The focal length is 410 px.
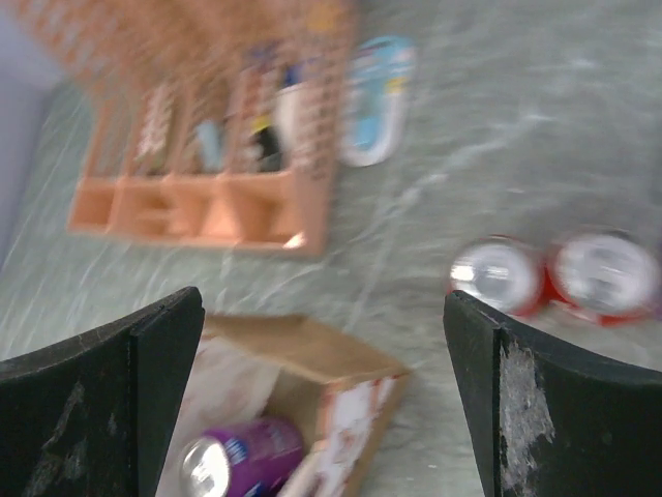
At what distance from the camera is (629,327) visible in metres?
0.33

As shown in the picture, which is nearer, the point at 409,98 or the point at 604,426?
the point at 604,426

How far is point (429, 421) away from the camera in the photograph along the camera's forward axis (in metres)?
0.37

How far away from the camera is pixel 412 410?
37.9cm

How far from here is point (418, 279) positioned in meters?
0.41

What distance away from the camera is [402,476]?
369 millimetres

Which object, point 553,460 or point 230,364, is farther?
point 230,364

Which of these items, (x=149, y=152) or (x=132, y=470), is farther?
(x=149, y=152)

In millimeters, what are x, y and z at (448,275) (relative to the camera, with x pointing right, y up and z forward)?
(107, -30, 396)

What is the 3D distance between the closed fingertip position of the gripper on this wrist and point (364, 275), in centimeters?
28.4

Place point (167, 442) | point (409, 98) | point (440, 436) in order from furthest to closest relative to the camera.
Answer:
point (409, 98) > point (440, 436) > point (167, 442)

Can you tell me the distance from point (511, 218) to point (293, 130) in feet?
0.83

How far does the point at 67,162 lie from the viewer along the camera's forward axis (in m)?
0.71

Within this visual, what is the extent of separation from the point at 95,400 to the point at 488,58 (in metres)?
0.47

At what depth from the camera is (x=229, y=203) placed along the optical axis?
1.434 feet

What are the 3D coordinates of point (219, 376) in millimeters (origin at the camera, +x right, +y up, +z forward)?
(-113, -124, 384)

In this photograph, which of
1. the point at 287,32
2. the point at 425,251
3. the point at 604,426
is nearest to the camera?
the point at 604,426

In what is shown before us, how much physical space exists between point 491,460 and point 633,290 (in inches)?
7.49

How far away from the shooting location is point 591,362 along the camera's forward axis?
8.0 centimetres

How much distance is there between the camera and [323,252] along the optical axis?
45.9 cm

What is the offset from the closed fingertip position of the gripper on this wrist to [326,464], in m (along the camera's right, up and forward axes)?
(-0.005, -0.124, 0.111)

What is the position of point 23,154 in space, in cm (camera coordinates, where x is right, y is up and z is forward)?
(-60.9, 17.5, 77.6)

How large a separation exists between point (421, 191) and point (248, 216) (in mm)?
196

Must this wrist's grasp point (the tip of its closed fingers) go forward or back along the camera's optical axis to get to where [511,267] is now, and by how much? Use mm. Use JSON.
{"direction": "forward", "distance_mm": 118}

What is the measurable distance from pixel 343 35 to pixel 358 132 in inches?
4.82

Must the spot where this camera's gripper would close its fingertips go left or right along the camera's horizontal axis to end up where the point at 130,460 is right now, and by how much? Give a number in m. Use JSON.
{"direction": "left", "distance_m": 0.046}

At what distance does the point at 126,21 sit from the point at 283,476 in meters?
0.55
